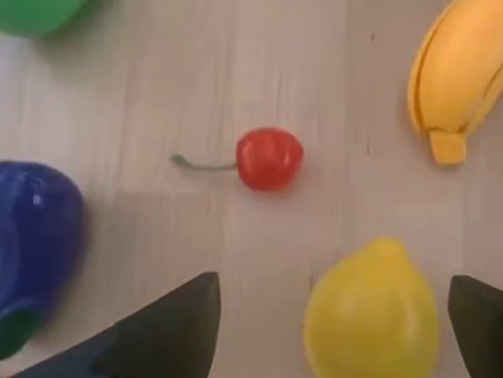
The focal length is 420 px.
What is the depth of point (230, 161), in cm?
17.4
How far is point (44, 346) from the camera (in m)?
0.170
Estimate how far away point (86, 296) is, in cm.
17.1
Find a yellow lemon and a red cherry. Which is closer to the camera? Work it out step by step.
Yellow lemon: pixel (371, 320), depth ≈ 12.1 cm
Red cherry: pixel (268, 148), depth ≈ 15.0 cm
Compare the depths: 12.1 < 15.0
Answer: yellow lemon
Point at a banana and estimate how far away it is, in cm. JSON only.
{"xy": [488, 34], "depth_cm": 14.0}
